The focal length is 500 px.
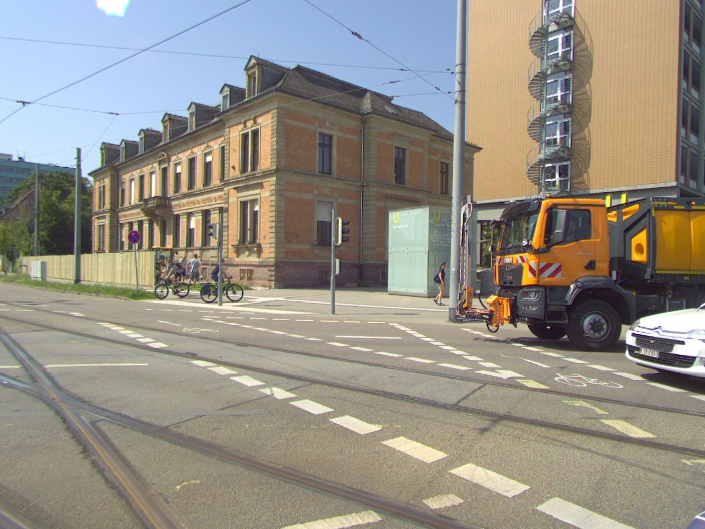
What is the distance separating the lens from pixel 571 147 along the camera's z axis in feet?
146

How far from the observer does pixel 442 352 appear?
30.0 ft

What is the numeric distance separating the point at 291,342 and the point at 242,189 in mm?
22794

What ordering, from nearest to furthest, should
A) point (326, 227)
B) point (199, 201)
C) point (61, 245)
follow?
point (326, 227) → point (199, 201) → point (61, 245)

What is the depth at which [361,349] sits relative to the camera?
9005 millimetres

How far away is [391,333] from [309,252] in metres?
18.5

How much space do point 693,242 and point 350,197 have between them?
2297cm

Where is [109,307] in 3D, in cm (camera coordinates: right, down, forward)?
(-812, 139, 1610)

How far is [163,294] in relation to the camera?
73.7 feet

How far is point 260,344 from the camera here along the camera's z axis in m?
9.11

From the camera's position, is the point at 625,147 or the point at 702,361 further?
the point at 625,147

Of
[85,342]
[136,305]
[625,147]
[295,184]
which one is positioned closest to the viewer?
[85,342]

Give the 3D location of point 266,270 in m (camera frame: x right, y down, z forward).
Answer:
(-4.98, 0.33, 28.66)

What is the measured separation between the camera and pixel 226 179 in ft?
104

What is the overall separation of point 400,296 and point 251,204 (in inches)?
475

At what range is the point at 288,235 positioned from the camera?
28.7 m

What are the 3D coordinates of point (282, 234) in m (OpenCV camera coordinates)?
(-4.02, -1.66, 28.38)

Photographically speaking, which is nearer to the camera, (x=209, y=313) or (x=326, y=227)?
(x=209, y=313)

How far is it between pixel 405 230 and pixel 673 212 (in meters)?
14.9

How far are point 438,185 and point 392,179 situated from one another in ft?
20.1

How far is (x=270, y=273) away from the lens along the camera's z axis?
28.4 metres

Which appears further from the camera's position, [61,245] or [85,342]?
[61,245]

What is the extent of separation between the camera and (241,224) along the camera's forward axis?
31.1 metres
